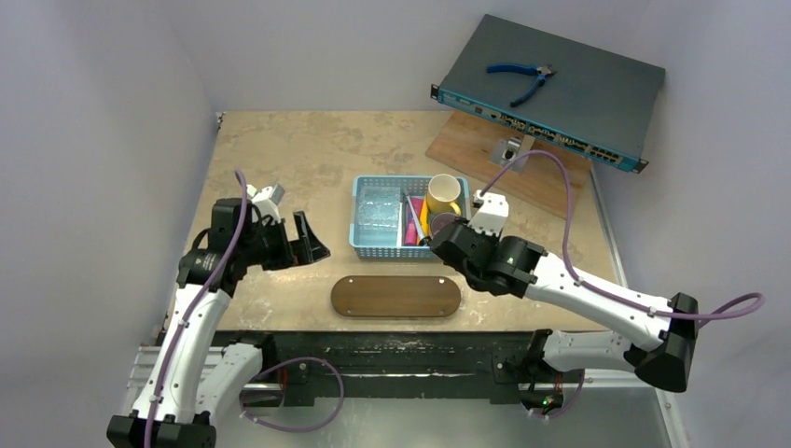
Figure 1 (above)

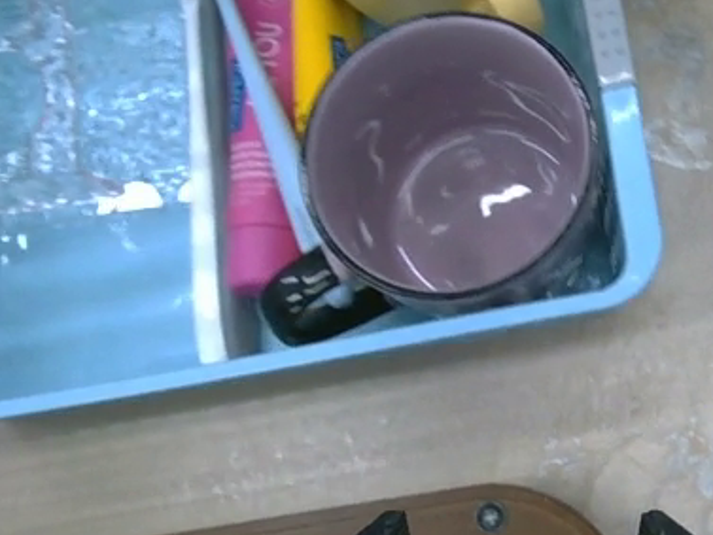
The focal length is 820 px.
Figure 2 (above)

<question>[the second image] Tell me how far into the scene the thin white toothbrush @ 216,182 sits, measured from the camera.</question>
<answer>About 14.2 inches.</answer>
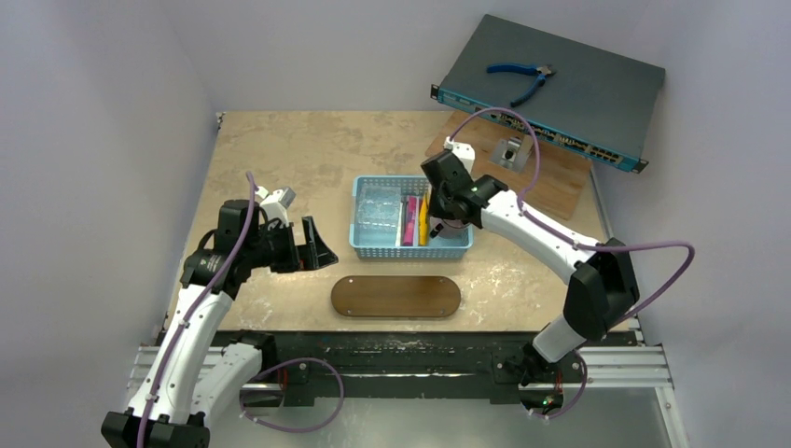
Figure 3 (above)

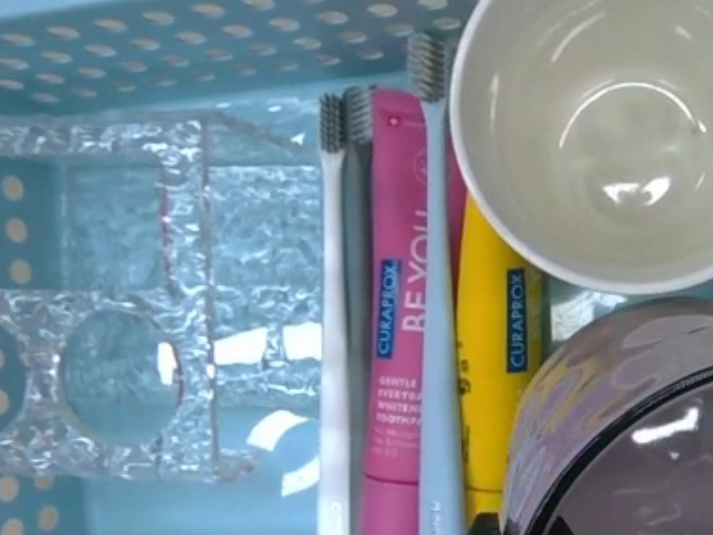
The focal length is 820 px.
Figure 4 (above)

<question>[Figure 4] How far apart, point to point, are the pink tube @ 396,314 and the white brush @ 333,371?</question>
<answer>Just about 1.6 inches.</answer>
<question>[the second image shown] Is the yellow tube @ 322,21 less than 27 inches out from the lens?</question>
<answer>yes</answer>
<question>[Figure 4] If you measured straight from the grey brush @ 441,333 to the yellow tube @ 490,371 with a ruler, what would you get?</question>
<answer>Somewhere around 0.8 inches.</answer>
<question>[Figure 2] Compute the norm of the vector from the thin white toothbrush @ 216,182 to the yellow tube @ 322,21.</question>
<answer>Looks like 3.1 inches.</answer>
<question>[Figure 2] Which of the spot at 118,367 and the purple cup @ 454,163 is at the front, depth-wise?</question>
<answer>The purple cup @ 454,163, by the look of it.</answer>
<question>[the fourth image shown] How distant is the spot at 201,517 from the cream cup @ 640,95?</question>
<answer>They're about 8.6 inches apart.</answer>
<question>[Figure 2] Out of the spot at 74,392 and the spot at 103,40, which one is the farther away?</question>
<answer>the spot at 103,40</answer>
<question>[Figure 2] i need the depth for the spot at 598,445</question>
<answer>11.8 inches from the camera.</answer>
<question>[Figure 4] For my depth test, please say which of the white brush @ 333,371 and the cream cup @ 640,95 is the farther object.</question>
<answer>The white brush is further.</answer>
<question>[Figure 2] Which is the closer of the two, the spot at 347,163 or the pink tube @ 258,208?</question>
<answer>The spot at 347,163, it seems.</answer>
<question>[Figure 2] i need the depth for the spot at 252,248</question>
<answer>Maybe 12.7 inches.</answer>
